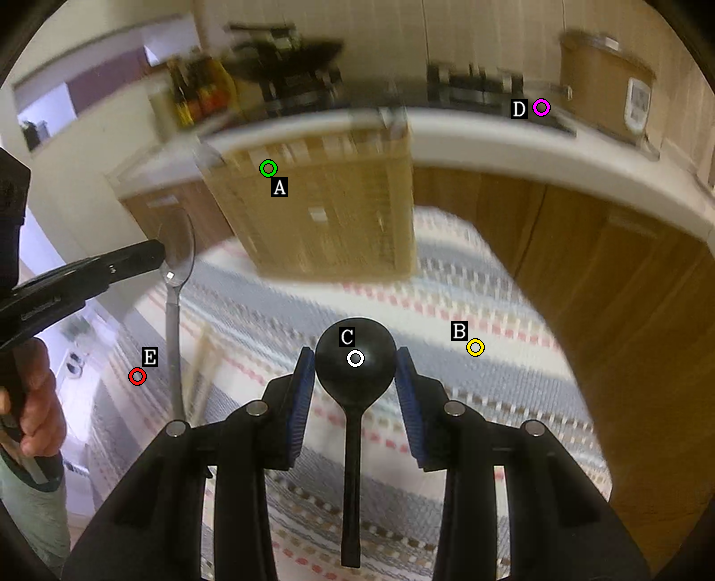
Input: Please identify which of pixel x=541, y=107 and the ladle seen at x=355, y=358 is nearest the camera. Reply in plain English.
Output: Of pixel x=541, y=107 and the ladle seen at x=355, y=358, the one in front from the camera's view is the ladle seen at x=355, y=358.
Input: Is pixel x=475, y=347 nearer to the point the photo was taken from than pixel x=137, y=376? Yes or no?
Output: yes
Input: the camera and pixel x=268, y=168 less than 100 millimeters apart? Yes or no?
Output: no
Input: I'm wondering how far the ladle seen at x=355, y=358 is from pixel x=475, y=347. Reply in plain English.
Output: In the real scene, pixel x=475, y=347 and the ladle seen at x=355, y=358 are separated by 157 millimeters, point to point.
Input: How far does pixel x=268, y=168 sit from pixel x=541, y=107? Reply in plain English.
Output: The vector from pixel x=541, y=107 to pixel x=268, y=168 has a length of 588 millimeters.
